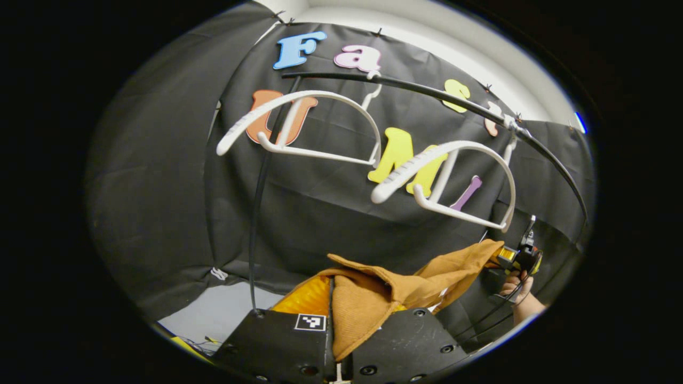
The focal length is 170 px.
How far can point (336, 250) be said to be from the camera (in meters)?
0.772

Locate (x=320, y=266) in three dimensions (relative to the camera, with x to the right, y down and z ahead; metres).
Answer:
(-0.109, 0.414, 0.806)

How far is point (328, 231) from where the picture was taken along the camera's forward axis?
0.737m

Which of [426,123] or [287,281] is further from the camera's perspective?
[287,281]

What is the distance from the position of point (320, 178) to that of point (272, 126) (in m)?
0.324

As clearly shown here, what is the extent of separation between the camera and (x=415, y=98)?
0.608m

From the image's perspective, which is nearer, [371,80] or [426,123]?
[371,80]

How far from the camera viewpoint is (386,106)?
630mm

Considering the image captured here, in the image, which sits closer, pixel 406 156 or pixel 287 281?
pixel 406 156

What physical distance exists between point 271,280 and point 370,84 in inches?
49.69

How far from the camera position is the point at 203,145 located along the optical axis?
0.549 metres

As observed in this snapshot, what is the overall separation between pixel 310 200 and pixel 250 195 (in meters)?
0.284

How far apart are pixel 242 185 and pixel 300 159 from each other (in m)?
0.305

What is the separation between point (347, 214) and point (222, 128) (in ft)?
2.398

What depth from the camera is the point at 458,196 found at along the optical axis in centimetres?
74.3

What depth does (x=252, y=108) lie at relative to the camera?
0.573 meters

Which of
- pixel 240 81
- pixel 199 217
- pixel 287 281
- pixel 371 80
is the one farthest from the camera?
pixel 287 281

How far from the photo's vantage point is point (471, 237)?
73.2 centimetres

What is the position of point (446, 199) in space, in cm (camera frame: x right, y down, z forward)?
(54.1, 2.4, 76.4)

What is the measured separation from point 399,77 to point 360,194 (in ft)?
2.147

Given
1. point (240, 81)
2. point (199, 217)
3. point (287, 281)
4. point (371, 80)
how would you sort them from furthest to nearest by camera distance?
point (287, 281)
point (199, 217)
point (240, 81)
point (371, 80)

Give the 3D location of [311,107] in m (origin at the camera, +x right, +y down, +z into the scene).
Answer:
(-0.126, -0.416, 0.615)

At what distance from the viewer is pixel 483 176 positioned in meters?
0.679
